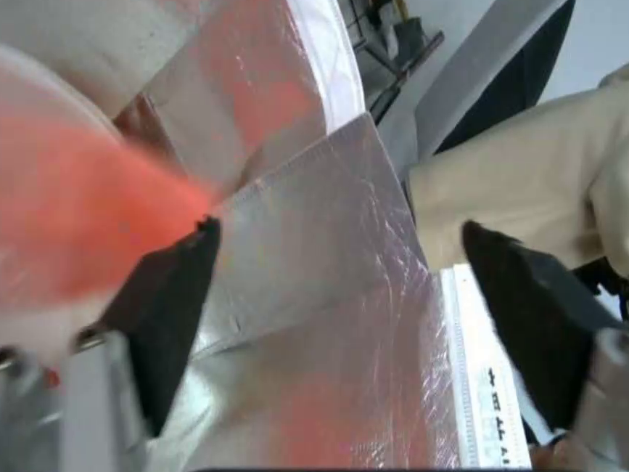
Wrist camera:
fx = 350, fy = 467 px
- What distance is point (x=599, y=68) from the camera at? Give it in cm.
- 198.3 centimeters.
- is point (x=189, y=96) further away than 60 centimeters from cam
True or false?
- False.
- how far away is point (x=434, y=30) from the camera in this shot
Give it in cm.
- 233.0 centimeters.
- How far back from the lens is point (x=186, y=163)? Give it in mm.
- 315 millimeters.
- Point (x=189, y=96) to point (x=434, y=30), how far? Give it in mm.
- 2423 millimeters.
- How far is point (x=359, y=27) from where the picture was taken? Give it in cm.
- 177.6 centimeters.
